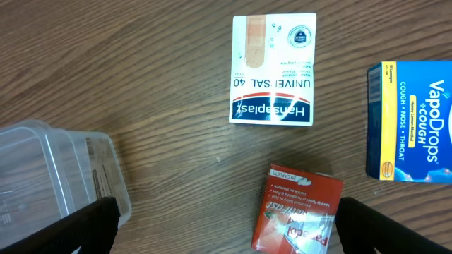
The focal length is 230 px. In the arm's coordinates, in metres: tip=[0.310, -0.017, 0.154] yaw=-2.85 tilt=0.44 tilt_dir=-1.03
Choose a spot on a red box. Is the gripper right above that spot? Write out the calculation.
Red box: pixel (301, 193)
Going straight down, the gripper lands at: (241, 156)
Offset right in the picture: about 0.060 m
Offset up in the picture: about -0.030 m
Picture right, in the arm's axes = (cos(yaw), sin(yaw)) = (cos(-2.85), sin(-2.85)) = (-0.958, -0.287)
Picture up, in the arm's axes = (-sin(yaw), cos(yaw)) = (0.287, -0.958)
Move = offset right * picture right + offset up * picture up = 0.060 * (-0.958, -0.287) + (-0.030) * (0.287, -0.958) = (-0.066, 0.012) m
New position = tip + move = (0.310, -0.017) + (-0.066, 0.012) = (0.244, -0.005) m
Length of the move = sqrt((-0.066)^2 + 0.012^2) = 0.067 m
Lined up (within 0.02 m)? 0.067 >= 0.02, so no
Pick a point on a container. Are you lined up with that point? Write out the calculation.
Container: pixel (60, 169)
Going straight down, the gripper lands at: (241, 156)
Offset right in the picture: about -0.134 m
Offset up in the picture: about 0.001 m
Picture right, in the arm's axes = (cos(yaw), sin(yaw)) = (cos(-2.85), sin(-2.85)) = (-0.958, -0.287)
Picture up, in the arm's axes = (-sin(yaw), cos(yaw)) = (0.287, -0.958)
Move = offset right * picture right + offset up * picture up = -0.134 * (-0.958, -0.287) + 0.001 * (0.287, -0.958) = (0.129, 0.037) m
New position = tip + move = (0.310, -0.017) + (0.129, 0.037) = (0.439, 0.020) m
Length of the move = sqrt(0.129^2 + 0.037^2) = 0.134 m
Lined up (within 0.02 m)? 0.134 >= 0.02, so no
